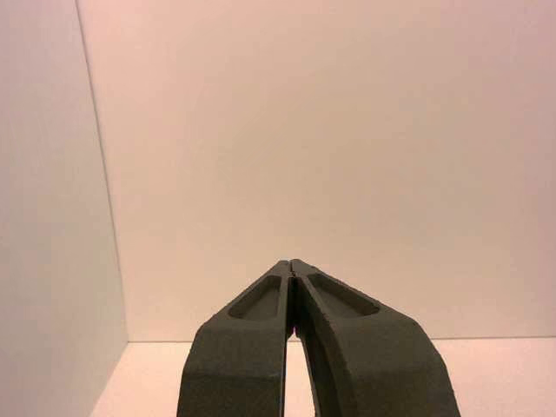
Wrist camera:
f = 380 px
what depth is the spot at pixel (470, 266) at 654 millimeters
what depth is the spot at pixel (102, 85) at 550 millimeters
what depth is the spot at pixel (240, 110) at 564 millimeters
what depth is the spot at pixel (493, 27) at 530 millimeters
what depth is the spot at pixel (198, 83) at 551 millimeters
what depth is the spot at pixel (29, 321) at 419 millimeters
